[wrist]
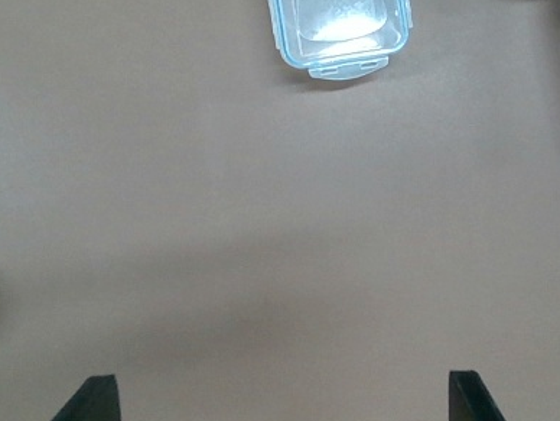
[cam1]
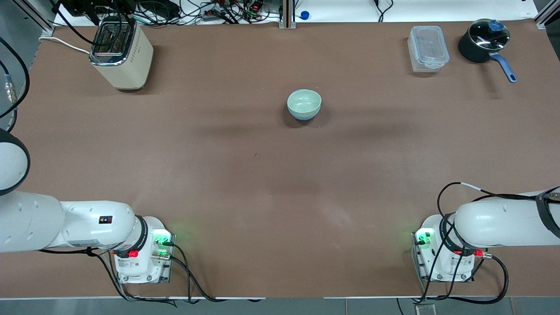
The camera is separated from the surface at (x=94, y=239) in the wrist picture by 66.1 cm.
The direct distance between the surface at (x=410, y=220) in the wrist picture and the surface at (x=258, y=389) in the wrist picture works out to 26.4 cm.
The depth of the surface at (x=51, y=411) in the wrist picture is 68.4 cm.
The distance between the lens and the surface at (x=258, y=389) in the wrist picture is 66.5 cm.
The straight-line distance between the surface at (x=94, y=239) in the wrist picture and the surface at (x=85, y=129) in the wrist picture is 12.6 cm.
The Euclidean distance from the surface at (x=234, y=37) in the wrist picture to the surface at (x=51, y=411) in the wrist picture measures 48.3 cm.
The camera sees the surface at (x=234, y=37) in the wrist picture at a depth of 62.3 cm.
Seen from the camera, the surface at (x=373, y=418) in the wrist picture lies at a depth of 65.9 cm.
